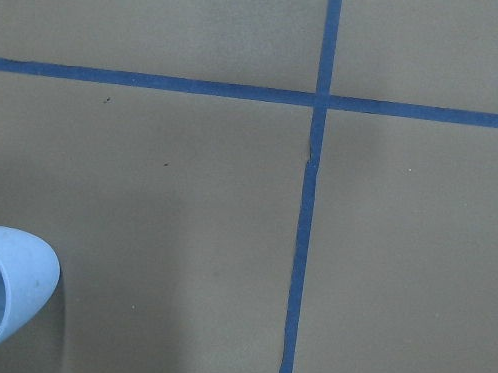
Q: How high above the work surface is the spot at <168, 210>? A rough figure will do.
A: ~0 mm
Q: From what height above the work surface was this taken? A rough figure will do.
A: ~351 mm
